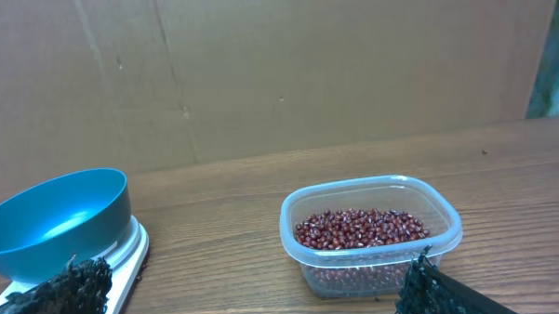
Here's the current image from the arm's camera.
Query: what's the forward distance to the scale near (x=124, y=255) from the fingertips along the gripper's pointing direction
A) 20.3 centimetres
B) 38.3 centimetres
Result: A)
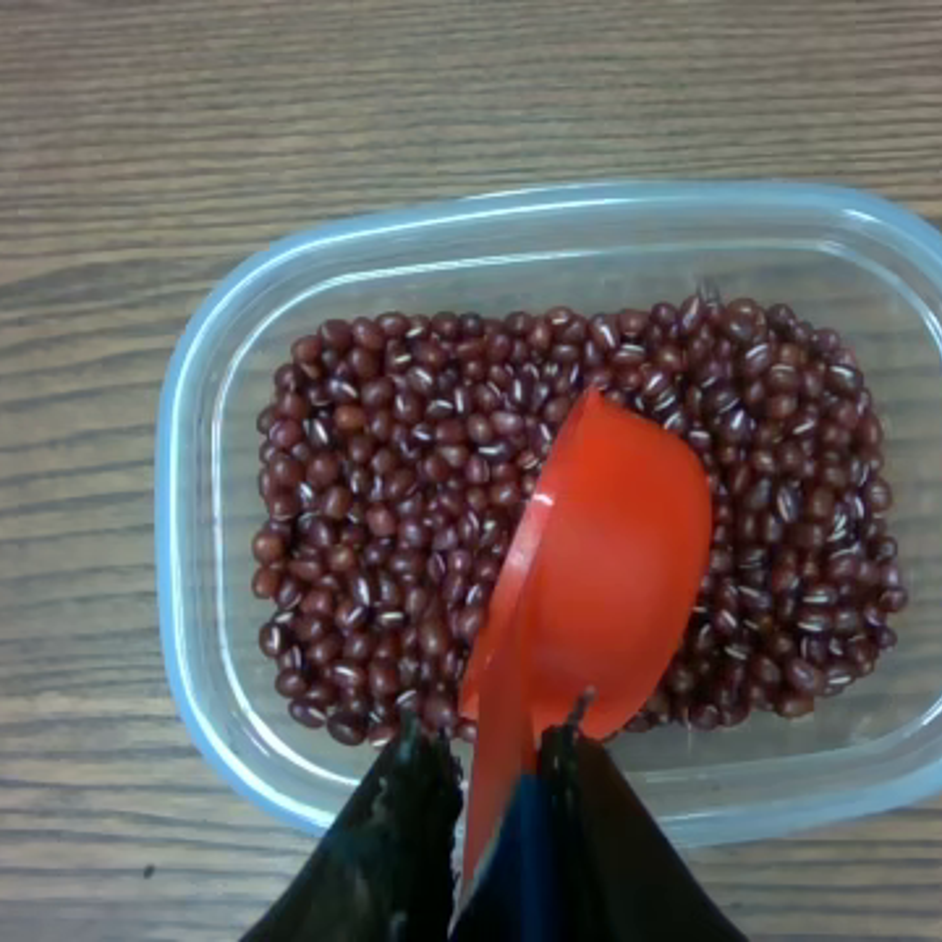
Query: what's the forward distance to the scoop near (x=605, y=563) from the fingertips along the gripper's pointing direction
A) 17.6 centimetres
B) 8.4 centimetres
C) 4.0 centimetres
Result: C)
